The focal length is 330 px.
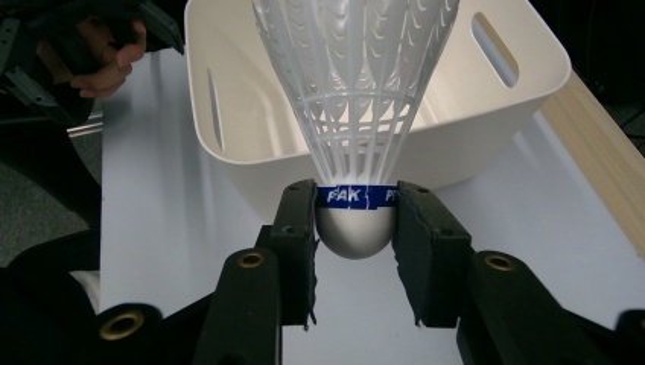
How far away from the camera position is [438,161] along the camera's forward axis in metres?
0.268

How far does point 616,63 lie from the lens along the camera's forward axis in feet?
3.728

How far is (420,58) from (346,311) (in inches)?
10.32

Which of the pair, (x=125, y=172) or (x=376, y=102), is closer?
(x=376, y=102)

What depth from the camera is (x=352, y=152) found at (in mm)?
84

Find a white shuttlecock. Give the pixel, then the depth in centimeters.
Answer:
[358, 98], 8.0 centimeters

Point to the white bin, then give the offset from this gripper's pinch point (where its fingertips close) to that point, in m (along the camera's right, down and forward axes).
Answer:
(525, 114), offset (0.136, -0.055, 0.122)

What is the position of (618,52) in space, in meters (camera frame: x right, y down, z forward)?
(1.012, -0.444, 1.124)

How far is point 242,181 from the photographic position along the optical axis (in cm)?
22.6

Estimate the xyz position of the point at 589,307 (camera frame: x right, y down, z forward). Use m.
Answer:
(0.242, 0.114, 0.296)

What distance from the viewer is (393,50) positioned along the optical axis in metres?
0.078

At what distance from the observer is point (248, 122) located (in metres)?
0.362

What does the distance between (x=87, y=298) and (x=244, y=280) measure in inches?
19.05

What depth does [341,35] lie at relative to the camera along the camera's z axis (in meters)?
0.076

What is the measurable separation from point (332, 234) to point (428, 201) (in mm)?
27

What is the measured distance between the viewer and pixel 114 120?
0.397 meters

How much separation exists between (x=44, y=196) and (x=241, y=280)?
4.569ft

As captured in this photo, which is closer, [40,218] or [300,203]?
[300,203]

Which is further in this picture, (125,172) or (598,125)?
(598,125)
